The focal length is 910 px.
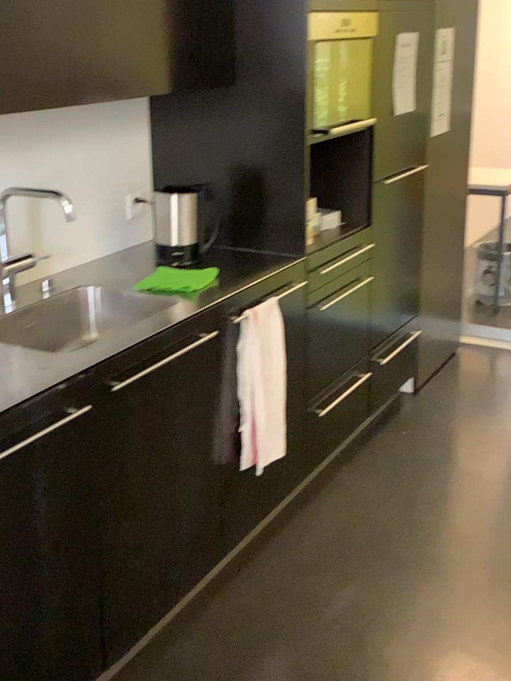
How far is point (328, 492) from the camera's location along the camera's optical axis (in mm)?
3324

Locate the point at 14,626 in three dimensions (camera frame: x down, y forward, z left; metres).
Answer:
(0.59, 1.95, 0.50)

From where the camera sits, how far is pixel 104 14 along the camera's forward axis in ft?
7.42

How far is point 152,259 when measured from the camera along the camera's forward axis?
2.89 meters

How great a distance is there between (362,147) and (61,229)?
1.16m

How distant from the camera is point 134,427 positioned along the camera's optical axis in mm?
2242

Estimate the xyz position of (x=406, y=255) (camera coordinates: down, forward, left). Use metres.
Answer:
(-0.37, 3.93, -0.65)

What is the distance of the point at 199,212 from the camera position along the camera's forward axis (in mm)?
2960

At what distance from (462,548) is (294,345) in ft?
2.72

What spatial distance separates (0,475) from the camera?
181 cm

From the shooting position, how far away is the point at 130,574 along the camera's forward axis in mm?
2335

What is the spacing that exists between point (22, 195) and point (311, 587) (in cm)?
144

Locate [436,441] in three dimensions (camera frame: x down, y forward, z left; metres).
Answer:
(0.40, 3.71, -0.72)

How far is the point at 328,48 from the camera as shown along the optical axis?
2.99 metres

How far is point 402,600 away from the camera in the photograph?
107 inches

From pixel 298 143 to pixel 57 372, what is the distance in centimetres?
121
